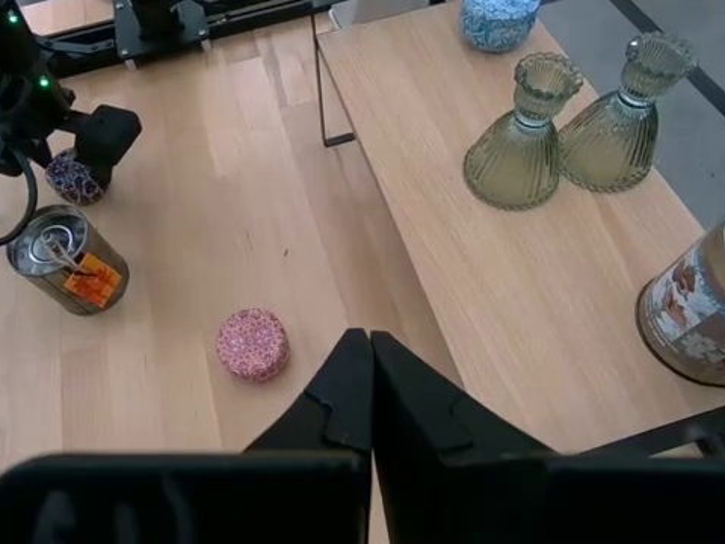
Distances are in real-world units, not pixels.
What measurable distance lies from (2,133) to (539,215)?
43.9 cm

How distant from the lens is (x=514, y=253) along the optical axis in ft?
1.12

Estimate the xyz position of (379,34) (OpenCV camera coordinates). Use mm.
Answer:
(15, -218, 447)

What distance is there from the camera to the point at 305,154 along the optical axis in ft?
1.88

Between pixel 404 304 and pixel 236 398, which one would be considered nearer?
pixel 236 398

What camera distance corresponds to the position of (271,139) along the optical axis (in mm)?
583

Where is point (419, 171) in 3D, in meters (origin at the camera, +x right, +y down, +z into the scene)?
(0.042, -0.076, 0.376)

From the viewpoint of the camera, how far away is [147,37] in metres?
0.64

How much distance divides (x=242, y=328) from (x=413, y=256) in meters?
0.18

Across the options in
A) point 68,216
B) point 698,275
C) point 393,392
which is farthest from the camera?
point 68,216

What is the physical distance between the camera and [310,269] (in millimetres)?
501

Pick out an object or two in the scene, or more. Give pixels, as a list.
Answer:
- blue holder (499, 18)

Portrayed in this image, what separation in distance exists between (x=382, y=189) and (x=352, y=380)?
0.985ft

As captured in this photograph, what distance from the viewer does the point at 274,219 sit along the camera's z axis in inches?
20.87

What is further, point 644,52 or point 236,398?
point 236,398

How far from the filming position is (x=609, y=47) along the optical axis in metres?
1.87

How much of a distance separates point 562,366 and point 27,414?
458mm

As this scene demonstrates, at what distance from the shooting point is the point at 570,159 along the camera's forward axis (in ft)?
1.18
